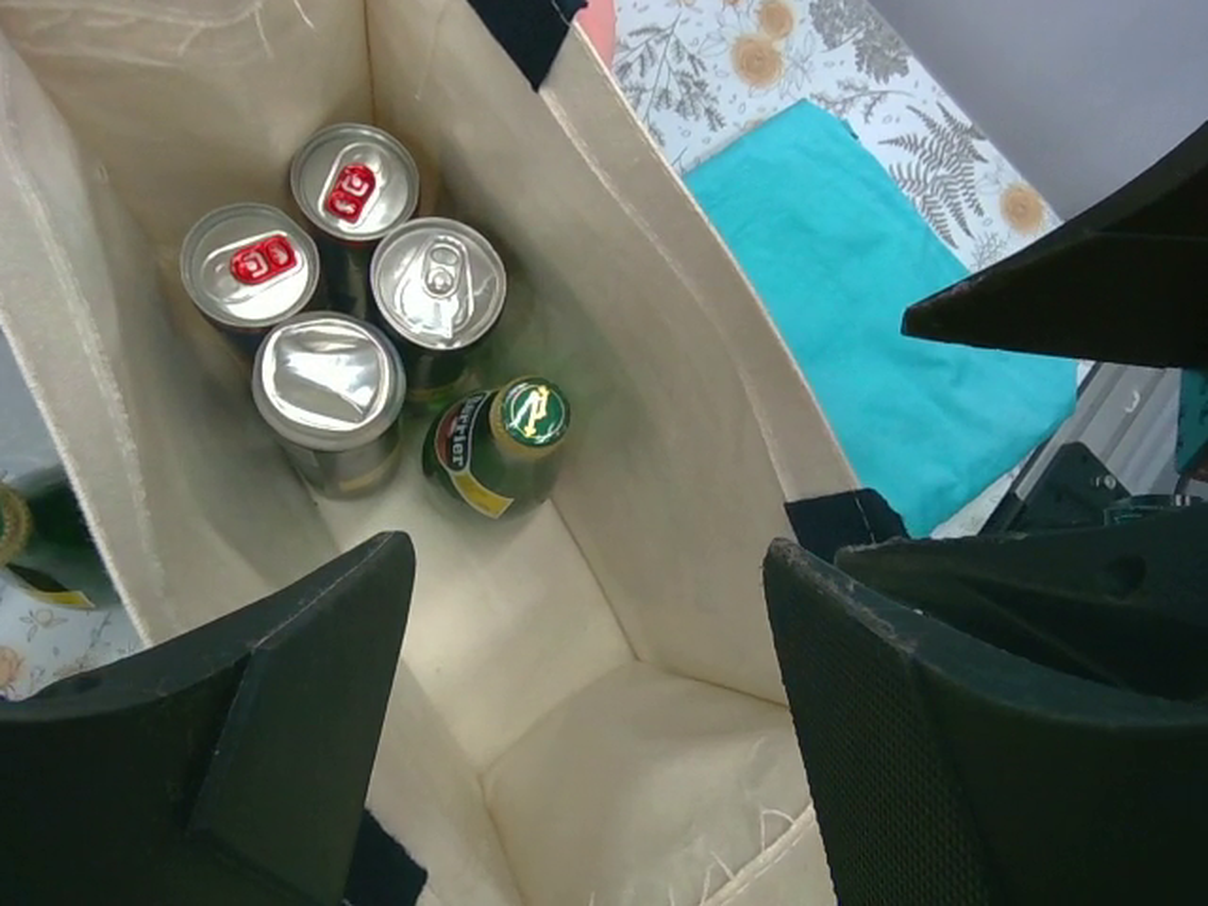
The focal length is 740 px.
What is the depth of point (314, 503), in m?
0.40
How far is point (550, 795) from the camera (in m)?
0.32
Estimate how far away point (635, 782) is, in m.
0.27
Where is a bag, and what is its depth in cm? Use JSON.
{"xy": [589, 750], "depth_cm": 32.0}
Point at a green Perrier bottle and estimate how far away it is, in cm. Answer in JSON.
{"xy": [493, 452], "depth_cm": 27.9}
